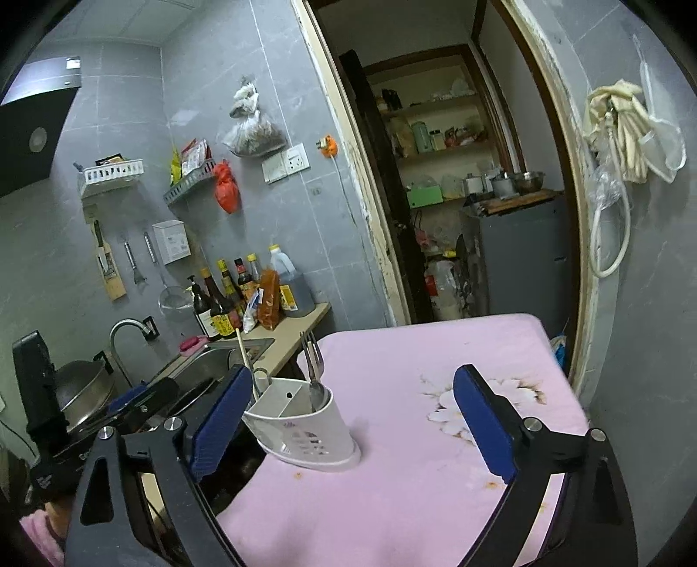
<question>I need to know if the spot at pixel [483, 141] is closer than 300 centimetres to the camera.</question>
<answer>yes</answer>
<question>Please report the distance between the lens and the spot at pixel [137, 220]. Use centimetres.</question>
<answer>Somewhere near 74.5 centimetres.</answer>
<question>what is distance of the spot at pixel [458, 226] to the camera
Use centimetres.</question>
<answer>I'd estimate 189.3 centimetres.</answer>
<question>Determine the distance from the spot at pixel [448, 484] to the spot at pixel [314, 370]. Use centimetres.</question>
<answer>Best guess: 22.3 centimetres.</answer>
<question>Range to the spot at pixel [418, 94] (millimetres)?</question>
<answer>It's roughly 1598 millimetres from the lens.</answer>
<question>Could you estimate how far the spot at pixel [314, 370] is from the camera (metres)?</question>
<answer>Somewhere near 0.314 metres.</answer>
